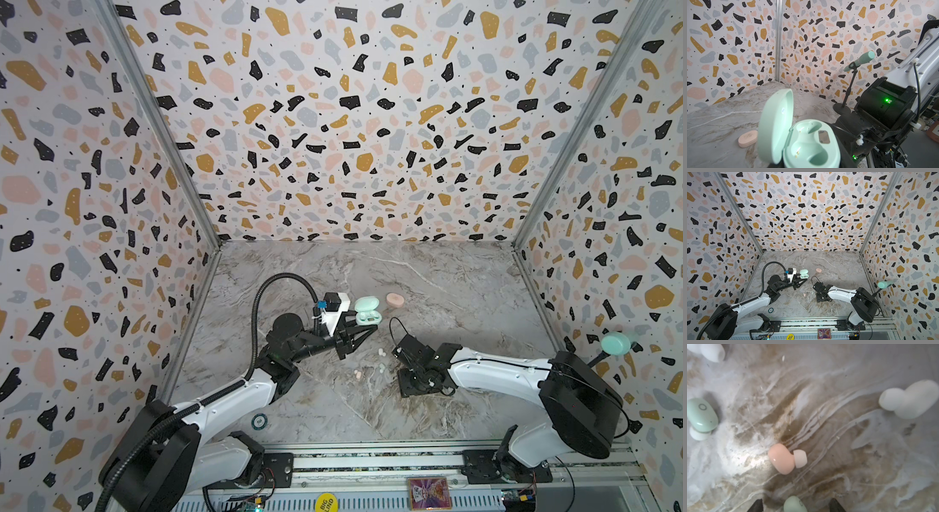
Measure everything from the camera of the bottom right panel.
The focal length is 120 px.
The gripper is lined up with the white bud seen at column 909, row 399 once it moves 6.4 cm to the right and 7.7 cm up.
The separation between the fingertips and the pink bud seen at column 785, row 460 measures 4.1 cm.
